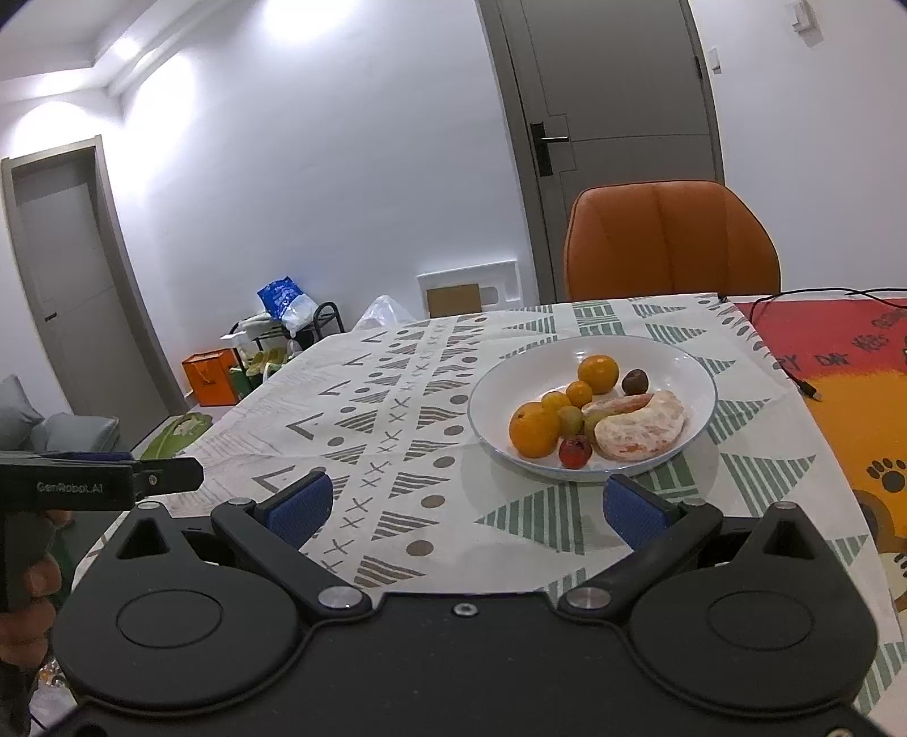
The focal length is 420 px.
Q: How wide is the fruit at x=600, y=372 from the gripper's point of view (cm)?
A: 3.6cm
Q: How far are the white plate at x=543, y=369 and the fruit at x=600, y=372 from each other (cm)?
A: About 6.2cm.
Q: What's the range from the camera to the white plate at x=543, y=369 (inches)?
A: It's about 16.2in away.
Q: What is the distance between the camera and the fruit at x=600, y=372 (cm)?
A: Depth: 36.8cm.
